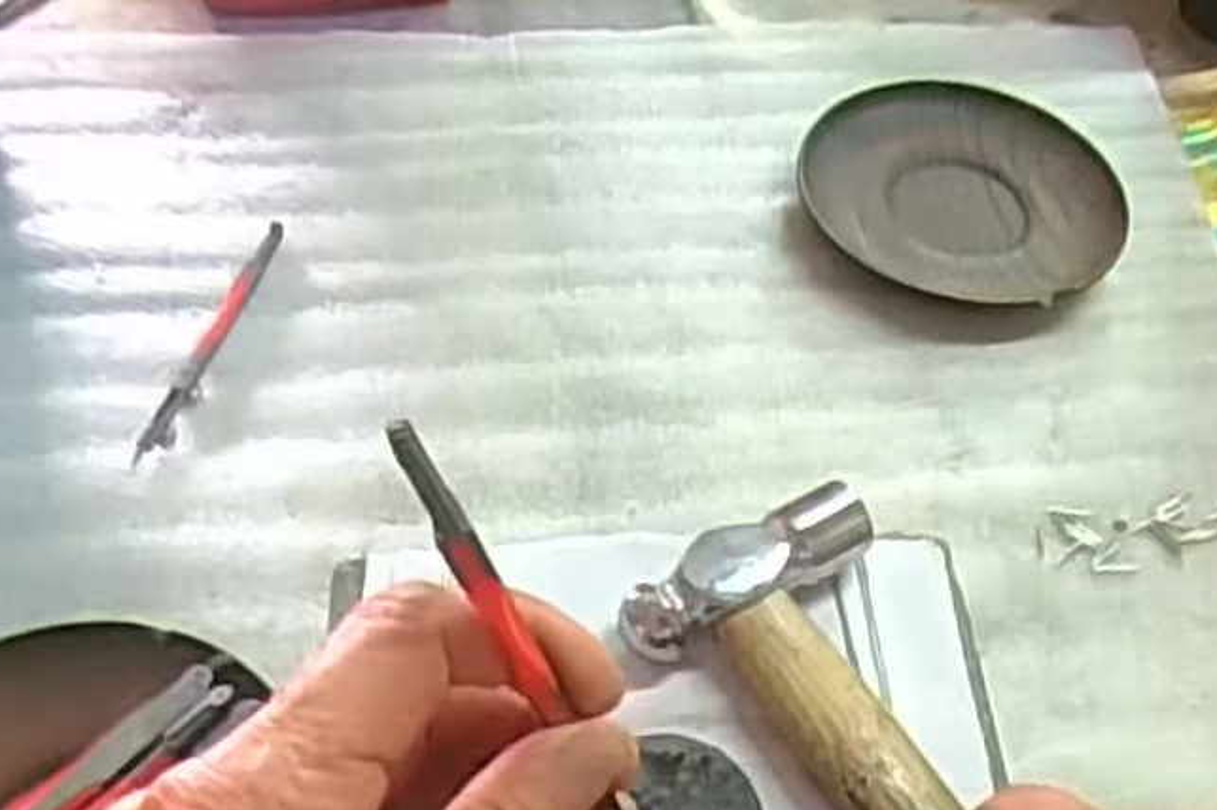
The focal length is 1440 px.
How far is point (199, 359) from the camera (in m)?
0.443
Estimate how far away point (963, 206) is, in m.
0.510
